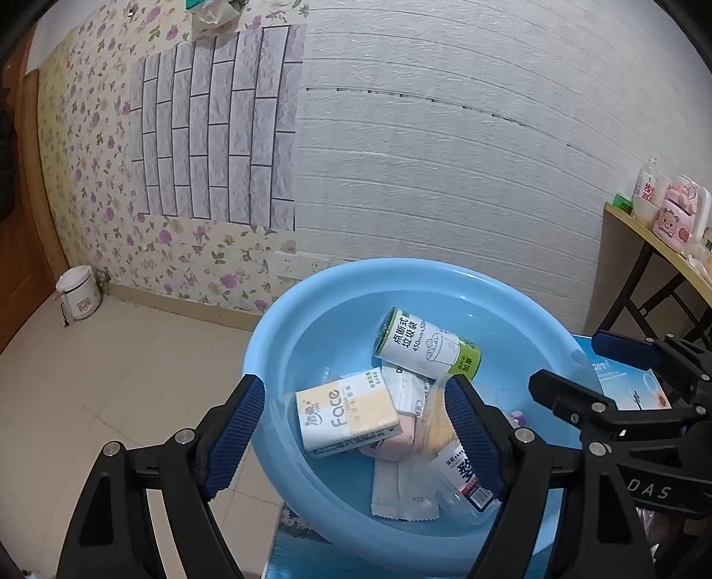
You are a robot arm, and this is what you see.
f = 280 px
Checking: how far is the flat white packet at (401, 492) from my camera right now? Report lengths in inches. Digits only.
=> 6.3
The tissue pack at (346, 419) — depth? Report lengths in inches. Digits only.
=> 6.4
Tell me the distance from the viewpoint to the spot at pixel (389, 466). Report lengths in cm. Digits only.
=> 17.3
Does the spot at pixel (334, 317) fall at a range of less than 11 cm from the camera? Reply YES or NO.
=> NO
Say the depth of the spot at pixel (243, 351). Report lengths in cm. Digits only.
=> 99.1
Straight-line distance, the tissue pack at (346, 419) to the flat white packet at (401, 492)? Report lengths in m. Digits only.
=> 0.072
